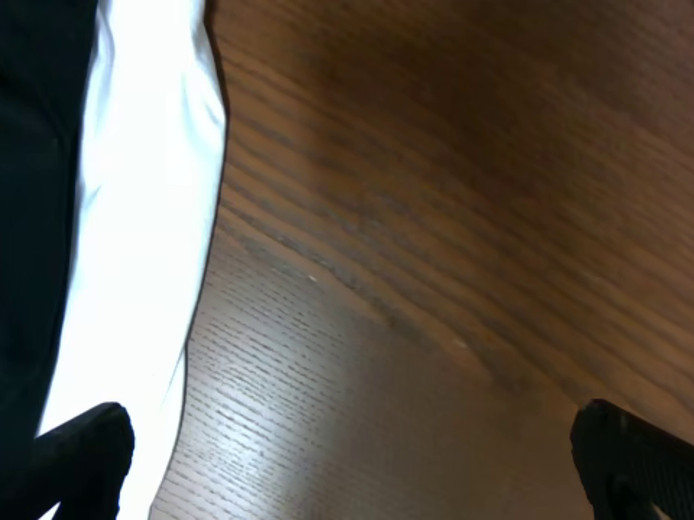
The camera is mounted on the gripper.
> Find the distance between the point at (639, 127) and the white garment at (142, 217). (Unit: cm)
About 23.6 centimeters
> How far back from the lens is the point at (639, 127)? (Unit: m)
About 0.218 meters
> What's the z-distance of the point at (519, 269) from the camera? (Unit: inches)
About 9.0 inches
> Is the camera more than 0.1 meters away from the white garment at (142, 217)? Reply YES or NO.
YES
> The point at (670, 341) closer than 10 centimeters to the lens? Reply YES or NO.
NO
